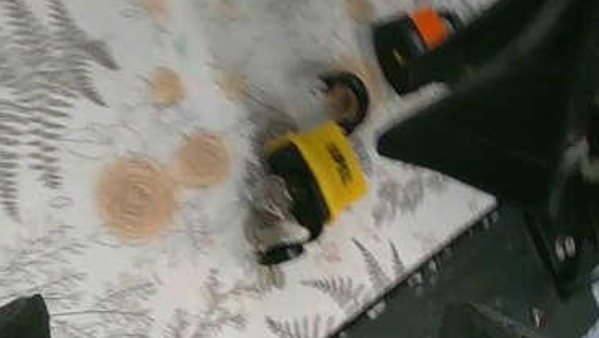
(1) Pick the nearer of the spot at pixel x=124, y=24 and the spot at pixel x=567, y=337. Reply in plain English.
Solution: Pretty sure it's the spot at pixel x=124, y=24.
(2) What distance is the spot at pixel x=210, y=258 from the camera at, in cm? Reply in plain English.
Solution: The camera is 33.8cm from the spot at pixel x=210, y=258.
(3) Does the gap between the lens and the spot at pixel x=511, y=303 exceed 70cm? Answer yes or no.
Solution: no
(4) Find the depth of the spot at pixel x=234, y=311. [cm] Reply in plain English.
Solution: Its depth is about 34.0cm.
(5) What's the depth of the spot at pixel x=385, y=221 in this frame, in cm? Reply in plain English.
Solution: I'd say 40.7cm.
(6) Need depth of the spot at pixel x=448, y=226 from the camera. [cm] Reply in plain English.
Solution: Somewhere near 43.7cm.
